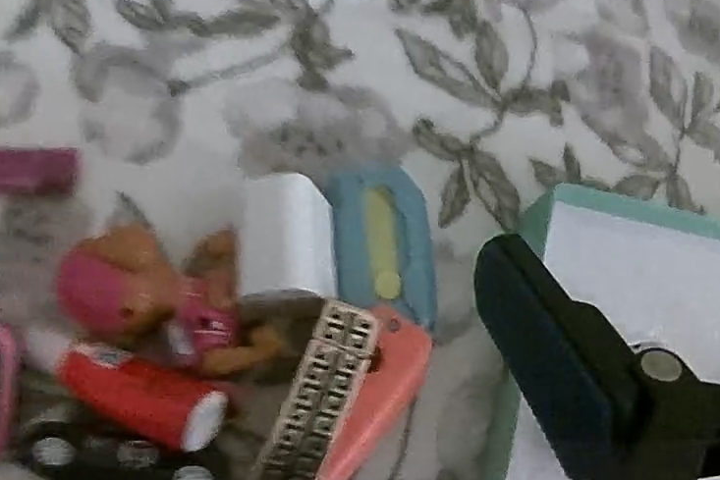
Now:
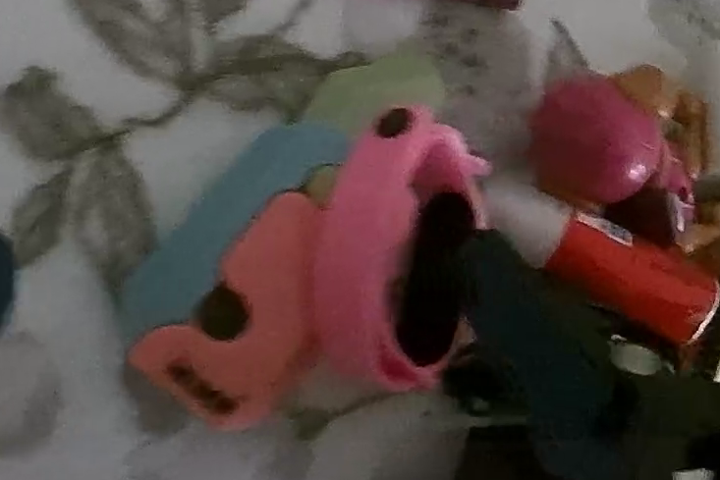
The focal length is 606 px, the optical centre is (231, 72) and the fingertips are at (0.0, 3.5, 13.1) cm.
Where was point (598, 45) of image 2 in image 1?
[162, 203]
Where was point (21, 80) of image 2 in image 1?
out of view
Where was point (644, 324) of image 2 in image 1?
[137, 430]
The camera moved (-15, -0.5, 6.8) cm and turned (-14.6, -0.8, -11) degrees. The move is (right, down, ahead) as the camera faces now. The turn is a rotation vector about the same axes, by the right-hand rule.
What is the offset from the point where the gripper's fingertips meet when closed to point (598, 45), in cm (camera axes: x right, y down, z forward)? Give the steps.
In image 1: (162, 203)
Lens distortion: too large to triangulate
Depth: about 17.7 cm
Right of the camera: about 12.4 cm
Down from the camera: about -0.9 cm
From the fingertips = (right, down, depth) - fingertips = (12.4, -0.9, 17.7) - (0.0, 3.5, 13.1) = (12.4, -4.4, 4.6) cm
Between the fingers? no
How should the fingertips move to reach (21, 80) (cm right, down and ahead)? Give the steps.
In image 1: out of view, so can't triangulate
Depth: about 14.8 cm
Right of the camera: about -5.4 cm
Down from the camera: about 0.2 cm
From the fingertips = (right, down, depth) - fingertips = (-5.4, 0.2, 14.8) - (0.0, 3.5, 13.1) = (-5.4, -3.3, 1.7) cm
Between the fingers? no
